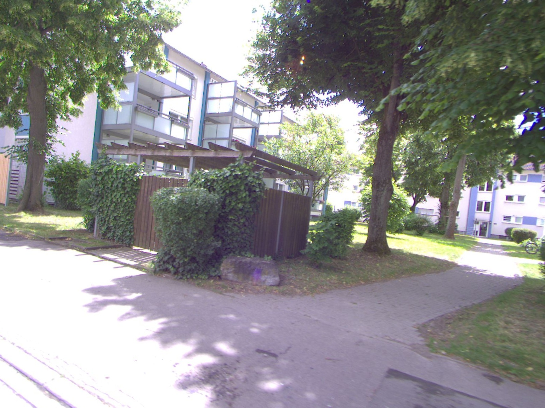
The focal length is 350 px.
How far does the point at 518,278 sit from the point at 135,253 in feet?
35.1

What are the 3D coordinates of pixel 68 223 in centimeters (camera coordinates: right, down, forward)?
(-661, 60, 1104)

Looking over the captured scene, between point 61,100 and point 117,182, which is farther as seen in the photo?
point 61,100

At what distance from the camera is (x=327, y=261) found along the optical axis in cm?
759

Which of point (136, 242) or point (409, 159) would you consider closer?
point (136, 242)

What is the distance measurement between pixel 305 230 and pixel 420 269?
3.39 metres

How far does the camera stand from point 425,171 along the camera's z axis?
34.5m

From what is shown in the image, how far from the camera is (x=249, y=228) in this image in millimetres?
6879

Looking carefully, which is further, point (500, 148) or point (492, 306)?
point (492, 306)

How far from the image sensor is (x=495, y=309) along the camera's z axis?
6084 mm

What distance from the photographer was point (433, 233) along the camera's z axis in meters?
33.5

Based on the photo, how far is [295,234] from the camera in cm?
893

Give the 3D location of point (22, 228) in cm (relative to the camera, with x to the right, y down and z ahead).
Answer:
(-657, 62, 892)

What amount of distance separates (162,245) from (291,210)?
349 cm

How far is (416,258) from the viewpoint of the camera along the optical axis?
1139 centimetres

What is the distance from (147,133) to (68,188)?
15.0 feet

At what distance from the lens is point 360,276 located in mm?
7696

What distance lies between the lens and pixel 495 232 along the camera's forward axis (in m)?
47.7

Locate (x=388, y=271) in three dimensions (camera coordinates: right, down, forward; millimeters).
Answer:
(2869, 1628, 8771)

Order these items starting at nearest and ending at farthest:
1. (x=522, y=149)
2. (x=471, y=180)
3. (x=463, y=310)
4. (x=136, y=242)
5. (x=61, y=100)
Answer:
(x=522, y=149)
(x=463, y=310)
(x=136, y=242)
(x=61, y=100)
(x=471, y=180)

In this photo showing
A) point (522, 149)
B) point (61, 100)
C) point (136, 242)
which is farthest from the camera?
point (61, 100)

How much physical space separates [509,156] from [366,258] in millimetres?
5918

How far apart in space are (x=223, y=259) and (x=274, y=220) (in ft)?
6.64
